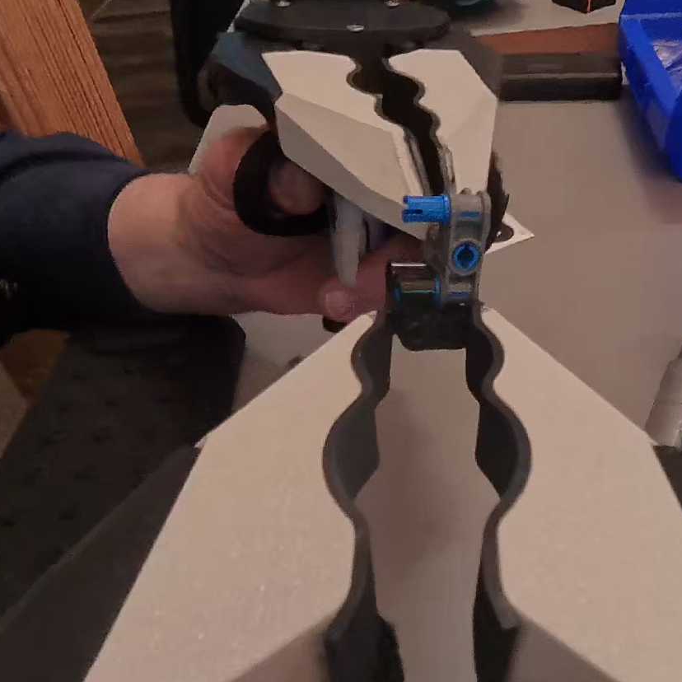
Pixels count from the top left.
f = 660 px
- The spot at pixel (461, 274) further away than the spot at pixel (632, 150)?
- no
- If you measured from the camera, would the spot at pixel (240, 58) or the spot at pixel (48, 609) be closer?
- the spot at pixel (48, 609)
- Kindly provide the distance between the spot at pixel (632, 150) and the spot at pixel (461, 274). In centimeters, please. Spell it out.
- forty-three centimetres
- Give me the range from the camera to the spot at pixel (133, 363). In centimeters, please. Spell it out.
- thirty-six centimetres
- Report the depth value at the spot at pixel (120, 291). In centimeters, please. Spell it out.
- thirty-six centimetres
